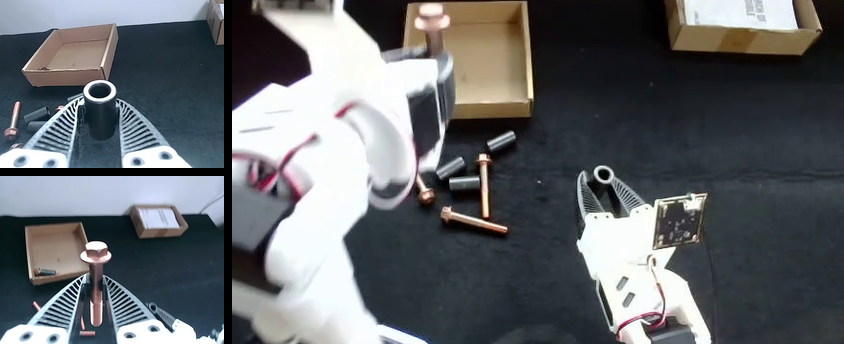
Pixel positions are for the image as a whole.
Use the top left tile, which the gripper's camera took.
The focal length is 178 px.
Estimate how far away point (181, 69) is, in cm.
30.3
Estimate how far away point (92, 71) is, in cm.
28.6
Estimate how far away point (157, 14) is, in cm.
42.9
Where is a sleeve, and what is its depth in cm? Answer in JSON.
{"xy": [99, 117], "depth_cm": 10.9}
